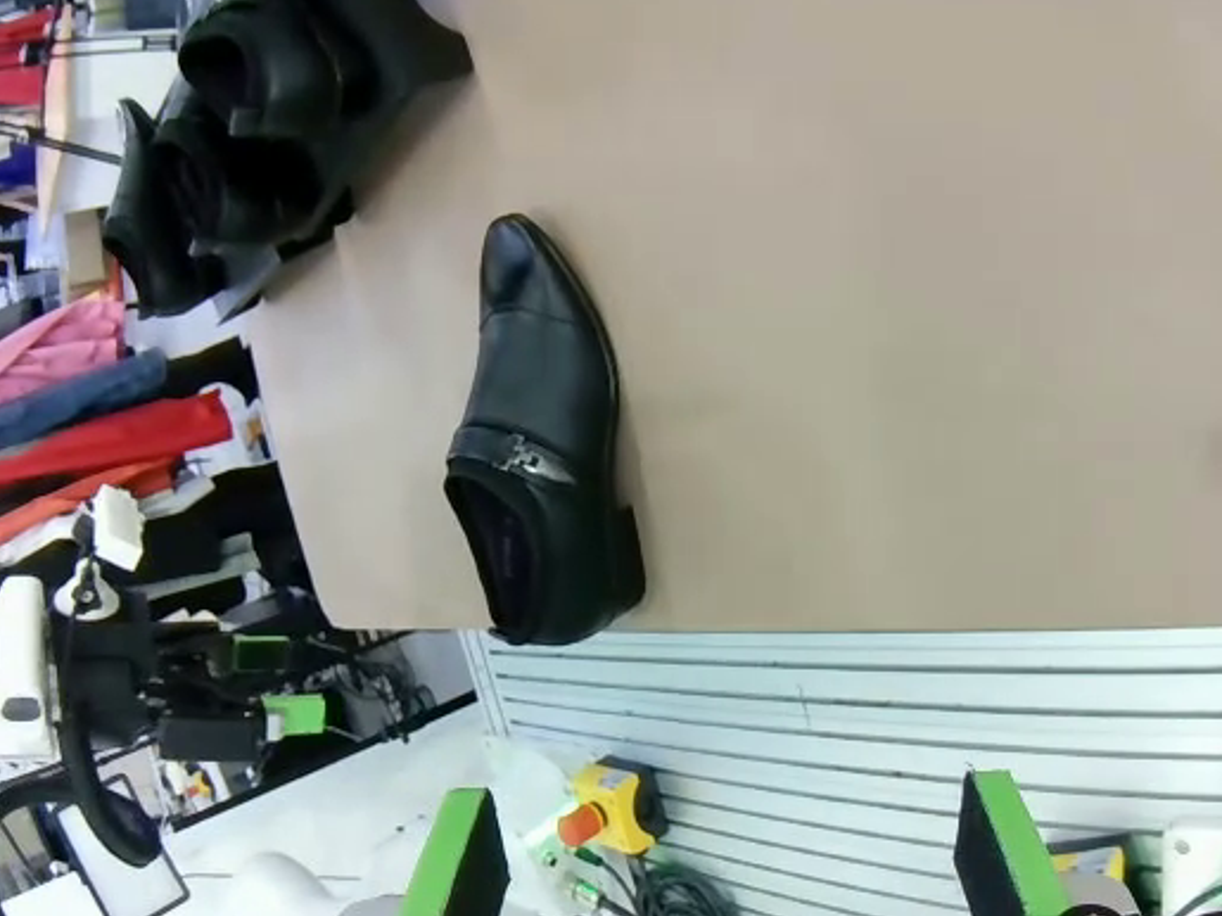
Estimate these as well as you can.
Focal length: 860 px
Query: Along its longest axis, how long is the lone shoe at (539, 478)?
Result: 27.0 cm
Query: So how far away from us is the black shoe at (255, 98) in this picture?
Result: 46.7 cm
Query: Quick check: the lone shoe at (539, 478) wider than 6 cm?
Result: Yes
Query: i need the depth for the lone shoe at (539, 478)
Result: 49.4 cm
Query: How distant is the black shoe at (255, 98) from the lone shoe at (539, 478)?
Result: 33.7 cm
